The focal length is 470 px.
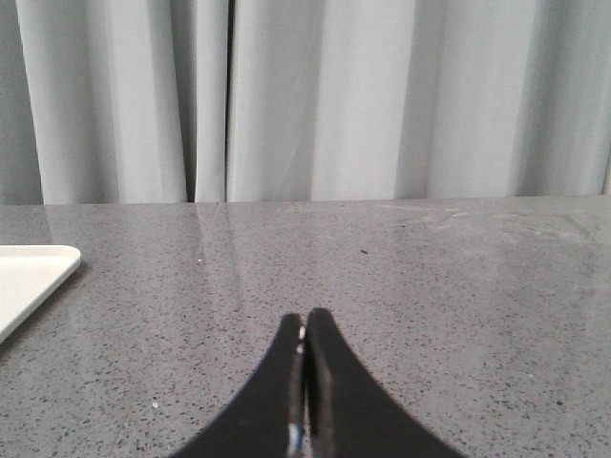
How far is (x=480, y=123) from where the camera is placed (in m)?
0.67

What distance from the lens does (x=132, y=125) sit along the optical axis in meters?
0.62

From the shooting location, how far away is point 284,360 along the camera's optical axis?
0.09 metres

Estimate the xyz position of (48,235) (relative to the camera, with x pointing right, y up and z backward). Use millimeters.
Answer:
(-280, -19, -521)

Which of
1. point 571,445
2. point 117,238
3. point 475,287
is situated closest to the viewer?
point 571,445

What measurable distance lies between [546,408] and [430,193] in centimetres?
48.6

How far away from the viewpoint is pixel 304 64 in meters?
0.64

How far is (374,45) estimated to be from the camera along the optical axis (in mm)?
617

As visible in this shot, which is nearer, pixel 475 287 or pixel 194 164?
pixel 475 287

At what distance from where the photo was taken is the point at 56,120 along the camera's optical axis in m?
0.61

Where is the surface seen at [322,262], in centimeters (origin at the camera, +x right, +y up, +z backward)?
(1.9, -4.3, -45.2)

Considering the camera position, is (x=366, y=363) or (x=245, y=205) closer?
(x=366, y=363)

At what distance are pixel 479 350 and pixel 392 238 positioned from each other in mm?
214

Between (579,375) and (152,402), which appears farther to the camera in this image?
(579,375)

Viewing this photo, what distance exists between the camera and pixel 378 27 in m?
0.61

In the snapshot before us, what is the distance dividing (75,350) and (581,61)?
0.71 meters

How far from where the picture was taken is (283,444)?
63 millimetres

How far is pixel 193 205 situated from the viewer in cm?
63.3

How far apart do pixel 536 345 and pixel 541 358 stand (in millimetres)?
14

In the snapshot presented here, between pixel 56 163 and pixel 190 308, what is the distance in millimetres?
377

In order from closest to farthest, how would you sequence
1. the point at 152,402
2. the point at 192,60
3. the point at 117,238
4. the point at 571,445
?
the point at 571,445 < the point at 152,402 < the point at 117,238 < the point at 192,60

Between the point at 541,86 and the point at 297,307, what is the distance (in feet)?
1.69

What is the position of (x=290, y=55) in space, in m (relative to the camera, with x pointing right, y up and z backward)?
(-0.016, 0.214, -0.622)
